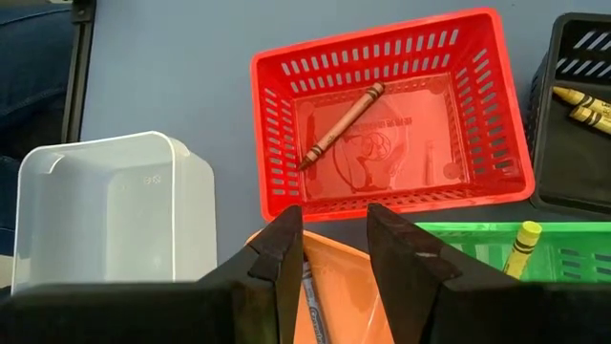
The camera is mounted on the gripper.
Operator: I'm the arm. In my wrist camera, how far is the red tray at [382, 43] above or below where I'm pointing?
Robot: 0.062 metres up
Operator: Approach-axis distance from fingertips to the orange tray at [344, 278], please.
Robot: 0.089 metres
Operator: in gripper-cam coordinates, is the orange tray at [344, 278] an up move or a down move?
Robot: Down
Operator: Do we move right or left to line up with the red-brown crayon?
Robot: Right
Operator: If I wanted my jaws lined up with the orange tray at [344, 278], how far would I slide sideways?
Robot: 0.019 metres right
Operator: distance left right from fingers to the red tray at [382, 43]?
Robot: 0.040 metres right
Operator: If the hand keeps moving straight where it points, how far until the fingertips are level with the red tray at [382, 43]?
Robot: 0.119 metres
